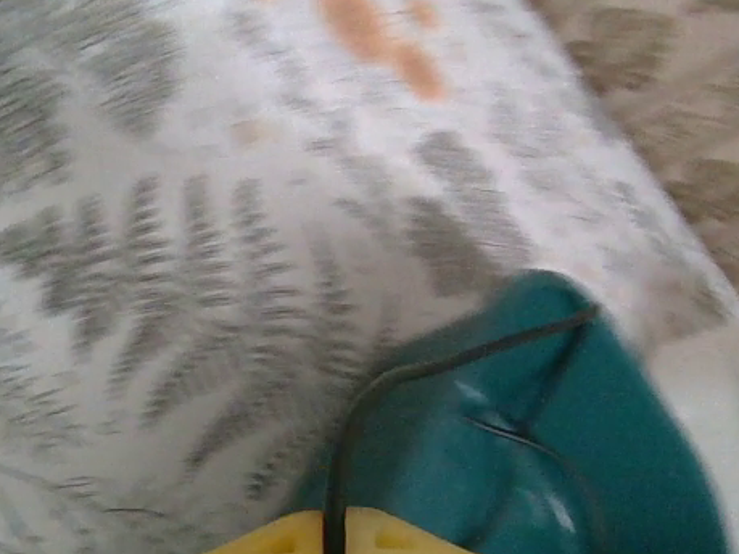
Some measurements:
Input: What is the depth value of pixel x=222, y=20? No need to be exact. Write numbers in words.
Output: two hundred twenty-nine millimetres
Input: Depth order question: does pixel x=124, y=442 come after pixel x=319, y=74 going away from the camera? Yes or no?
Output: no
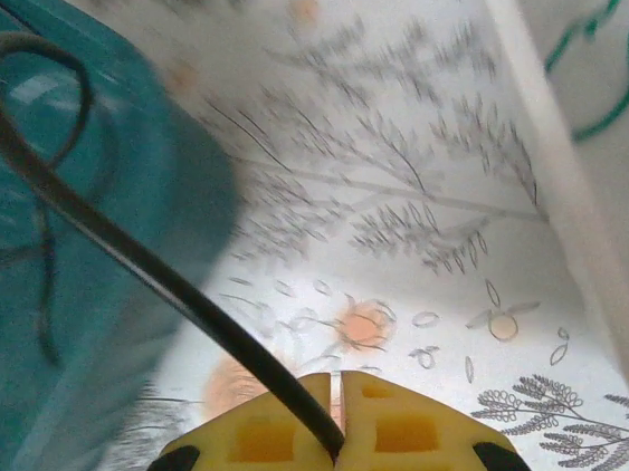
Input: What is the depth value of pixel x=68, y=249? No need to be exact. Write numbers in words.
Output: two hundred one millimetres
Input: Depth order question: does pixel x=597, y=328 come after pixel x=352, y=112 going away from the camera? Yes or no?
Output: no
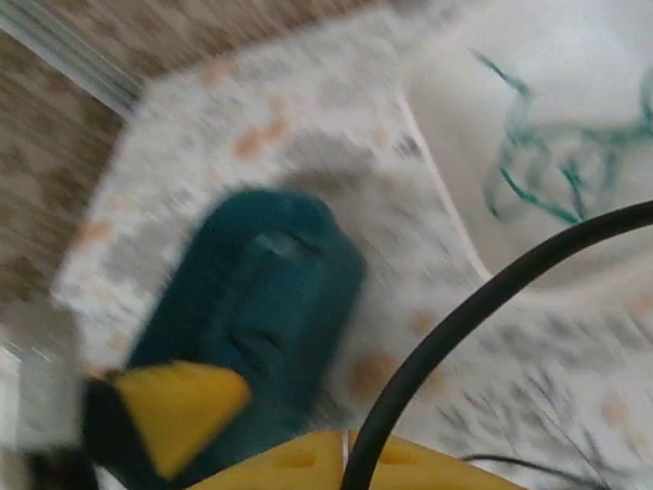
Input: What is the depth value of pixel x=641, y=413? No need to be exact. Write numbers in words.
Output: three hundred two millimetres
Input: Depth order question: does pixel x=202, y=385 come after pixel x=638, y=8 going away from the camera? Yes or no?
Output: no
